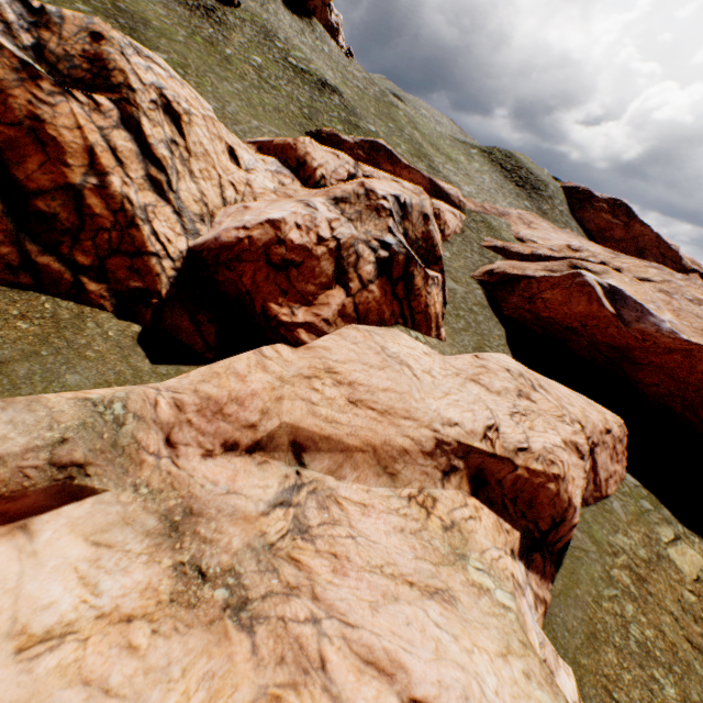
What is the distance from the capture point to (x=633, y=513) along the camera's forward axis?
18.9 meters

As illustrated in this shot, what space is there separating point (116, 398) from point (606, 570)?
814 inches

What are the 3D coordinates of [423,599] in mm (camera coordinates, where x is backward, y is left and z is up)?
(-7867, -1610, -5544)

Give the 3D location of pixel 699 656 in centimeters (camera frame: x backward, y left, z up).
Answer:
(-1463, -1447, -1269)

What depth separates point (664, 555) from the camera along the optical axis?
17766 millimetres

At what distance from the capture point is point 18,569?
730 cm

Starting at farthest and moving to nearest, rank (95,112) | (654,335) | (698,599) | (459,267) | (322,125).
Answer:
(322,125) > (459,267) > (654,335) > (698,599) > (95,112)

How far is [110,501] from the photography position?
30.1ft

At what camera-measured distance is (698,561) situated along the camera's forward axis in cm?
1839

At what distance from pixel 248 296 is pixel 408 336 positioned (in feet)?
25.4

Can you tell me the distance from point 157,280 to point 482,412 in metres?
14.0

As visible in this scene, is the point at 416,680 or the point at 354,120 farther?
the point at 354,120

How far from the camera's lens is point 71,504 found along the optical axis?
872cm

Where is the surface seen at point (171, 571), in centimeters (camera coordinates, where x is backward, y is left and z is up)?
(-777, 397, -487)

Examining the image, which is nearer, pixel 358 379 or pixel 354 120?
pixel 358 379

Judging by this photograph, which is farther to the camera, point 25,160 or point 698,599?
point 698,599

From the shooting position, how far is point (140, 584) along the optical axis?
7426 millimetres

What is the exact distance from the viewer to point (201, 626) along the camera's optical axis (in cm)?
688

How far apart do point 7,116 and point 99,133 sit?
256cm

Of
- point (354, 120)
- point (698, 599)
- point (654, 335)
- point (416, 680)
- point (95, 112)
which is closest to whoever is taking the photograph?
point (416, 680)

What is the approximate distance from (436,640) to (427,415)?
7798 mm

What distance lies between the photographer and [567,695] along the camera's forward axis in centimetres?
1061

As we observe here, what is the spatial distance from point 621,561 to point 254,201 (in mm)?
25865
